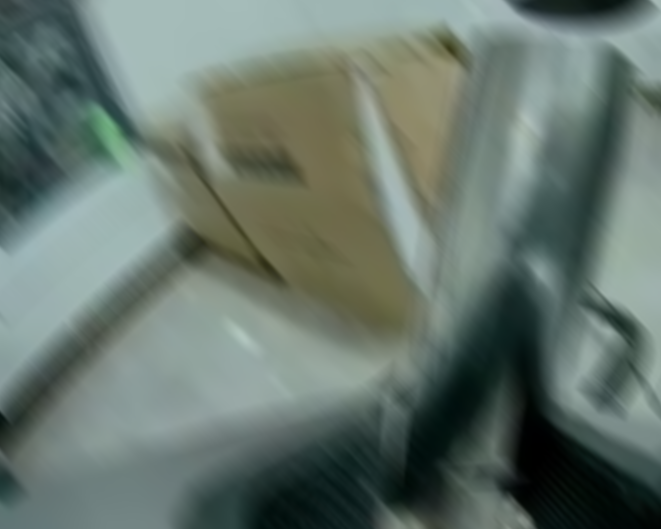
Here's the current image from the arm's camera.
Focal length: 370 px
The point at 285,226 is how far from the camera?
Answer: 84.2 cm
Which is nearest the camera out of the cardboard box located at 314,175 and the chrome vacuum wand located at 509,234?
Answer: The chrome vacuum wand
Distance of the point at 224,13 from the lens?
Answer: 132.7 cm
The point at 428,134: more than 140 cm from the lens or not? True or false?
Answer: False
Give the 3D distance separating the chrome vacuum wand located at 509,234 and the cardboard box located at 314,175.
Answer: 58.0 cm
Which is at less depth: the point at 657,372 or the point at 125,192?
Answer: The point at 657,372
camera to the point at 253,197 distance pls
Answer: 83.2 cm
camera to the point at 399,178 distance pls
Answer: 58.0 cm
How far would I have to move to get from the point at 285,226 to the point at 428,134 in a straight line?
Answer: 39.3 cm
